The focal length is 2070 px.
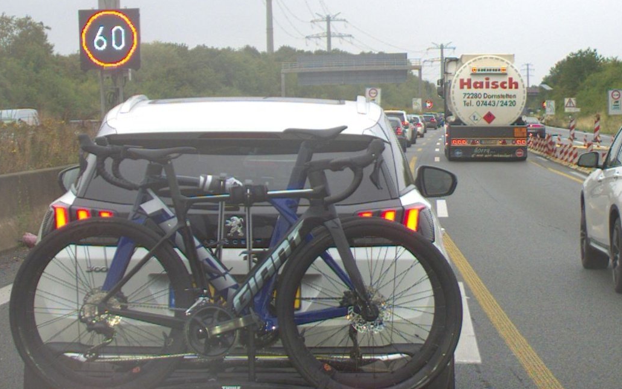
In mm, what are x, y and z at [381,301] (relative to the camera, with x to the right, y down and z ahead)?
(264, 395, 7720)

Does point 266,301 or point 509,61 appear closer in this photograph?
point 266,301

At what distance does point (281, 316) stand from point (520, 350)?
5755 millimetres

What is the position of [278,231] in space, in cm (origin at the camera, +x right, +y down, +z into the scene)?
(-13, 14, 814)

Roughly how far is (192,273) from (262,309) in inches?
19.6

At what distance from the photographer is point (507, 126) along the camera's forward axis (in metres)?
64.3

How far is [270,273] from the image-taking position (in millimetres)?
7765

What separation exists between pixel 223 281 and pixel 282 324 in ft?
0.94

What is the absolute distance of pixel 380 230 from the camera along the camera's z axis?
8.04m

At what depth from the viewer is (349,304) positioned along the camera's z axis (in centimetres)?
812

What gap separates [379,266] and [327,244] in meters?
0.57

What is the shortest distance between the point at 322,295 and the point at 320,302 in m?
0.03

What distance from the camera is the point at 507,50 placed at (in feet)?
212

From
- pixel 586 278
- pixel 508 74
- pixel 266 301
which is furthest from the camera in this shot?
pixel 508 74

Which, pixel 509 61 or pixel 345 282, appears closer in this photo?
pixel 345 282

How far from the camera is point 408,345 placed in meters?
8.14

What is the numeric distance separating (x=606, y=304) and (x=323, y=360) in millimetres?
9342

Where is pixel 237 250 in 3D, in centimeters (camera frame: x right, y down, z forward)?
(-28, 21, 783)

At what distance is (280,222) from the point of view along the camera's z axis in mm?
7586

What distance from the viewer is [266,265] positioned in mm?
7870

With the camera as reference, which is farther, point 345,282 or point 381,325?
point 345,282

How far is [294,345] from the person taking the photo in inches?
299

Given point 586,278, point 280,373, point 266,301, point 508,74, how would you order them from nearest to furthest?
point 266,301 < point 280,373 < point 586,278 < point 508,74
